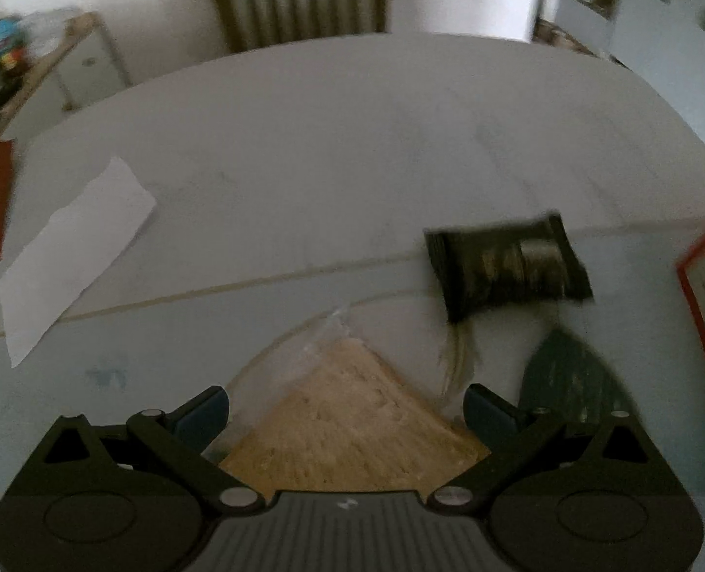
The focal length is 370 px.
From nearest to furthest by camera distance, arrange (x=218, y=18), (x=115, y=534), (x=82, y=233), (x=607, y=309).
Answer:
(x=115, y=534) → (x=607, y=309) → (x=82, y=233) → (x=218, y=18)

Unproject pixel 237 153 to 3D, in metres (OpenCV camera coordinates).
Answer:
(-0.084, -0.098, 0.247)

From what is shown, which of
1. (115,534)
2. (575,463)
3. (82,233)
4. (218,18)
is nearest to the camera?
(115,534)

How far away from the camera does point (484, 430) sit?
0.120 meters

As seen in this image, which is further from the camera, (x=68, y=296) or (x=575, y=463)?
(x=68, y=296)

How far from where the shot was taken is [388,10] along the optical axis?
741mm

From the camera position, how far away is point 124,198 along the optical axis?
0.780 feet

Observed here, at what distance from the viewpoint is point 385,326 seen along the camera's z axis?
178 mm

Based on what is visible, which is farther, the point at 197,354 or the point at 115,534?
the point at 197,354

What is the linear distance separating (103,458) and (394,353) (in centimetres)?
13.4

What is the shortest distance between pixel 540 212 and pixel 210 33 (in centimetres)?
102.6

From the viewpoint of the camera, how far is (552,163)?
0.229 meters

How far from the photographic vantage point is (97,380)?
170mm

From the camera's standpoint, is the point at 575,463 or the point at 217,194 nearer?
the point at 575,463

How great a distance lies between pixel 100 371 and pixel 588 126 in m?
0.414

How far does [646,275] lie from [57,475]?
0.288 m

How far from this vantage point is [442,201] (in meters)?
0.214

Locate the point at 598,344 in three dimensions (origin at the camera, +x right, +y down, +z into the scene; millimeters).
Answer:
(133, 30, 164)

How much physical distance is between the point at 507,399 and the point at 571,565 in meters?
0.130

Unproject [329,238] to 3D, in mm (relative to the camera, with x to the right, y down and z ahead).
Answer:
(-13, -26, 204)

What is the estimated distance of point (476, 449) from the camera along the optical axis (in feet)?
0.449

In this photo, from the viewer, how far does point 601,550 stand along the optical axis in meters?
0.035

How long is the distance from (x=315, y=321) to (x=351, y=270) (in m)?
0.034
